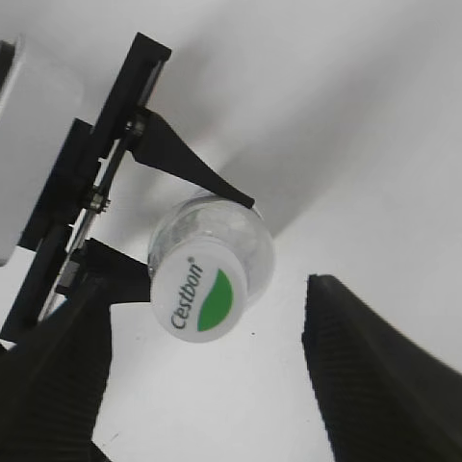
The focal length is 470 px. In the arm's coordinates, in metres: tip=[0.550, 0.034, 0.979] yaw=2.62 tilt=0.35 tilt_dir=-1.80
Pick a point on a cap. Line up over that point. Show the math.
Cap: at (198, 294)
Spot straight below the gripper: (216, 285)
Error right in the image ≈ -0.005 m
Error up in the image ≈ -0.003 m
Image right, in the arm's axes = (cos(yaw), sin(yaw)) = (cos(2.62), sin(2.62)) = (-0.867, 0.498)
Image up, in the arm's axes = (-sin(yaw), cos(yaw)) = (-0.498, -0.867)
Move = error right × image right + error up × image up = -0.005 × (-0.867, 0.498) + (-0.003) × (-0.498, -0.867) = (0.006, 0.000) m
New position = tip + move = (0.550, 0.034) + (0.006, 0.000) = (0.556, 0.034) m
Length of the move = √(0.006² + 0.000²) = 0.006 m
Lined up before moving (within 0.02 m)? 0.006 < 0.02, so yes
